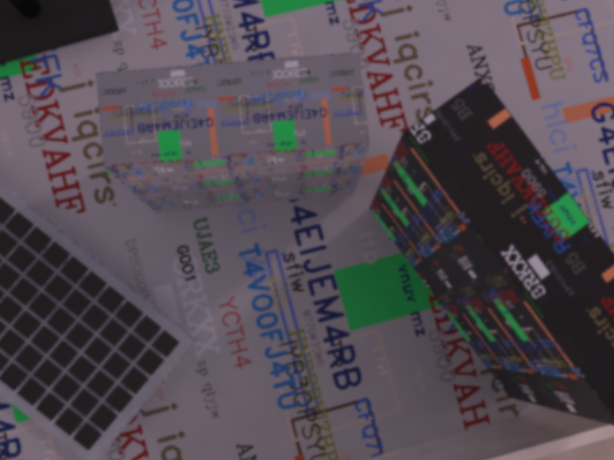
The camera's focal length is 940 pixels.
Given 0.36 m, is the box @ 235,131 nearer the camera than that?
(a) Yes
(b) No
b
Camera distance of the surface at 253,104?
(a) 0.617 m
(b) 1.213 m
a
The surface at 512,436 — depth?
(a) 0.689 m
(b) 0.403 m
a
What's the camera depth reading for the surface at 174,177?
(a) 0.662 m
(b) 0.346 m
a
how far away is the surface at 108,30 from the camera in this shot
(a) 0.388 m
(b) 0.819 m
b
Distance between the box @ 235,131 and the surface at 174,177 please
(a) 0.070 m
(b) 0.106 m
a
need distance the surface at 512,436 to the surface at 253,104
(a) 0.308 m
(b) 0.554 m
a
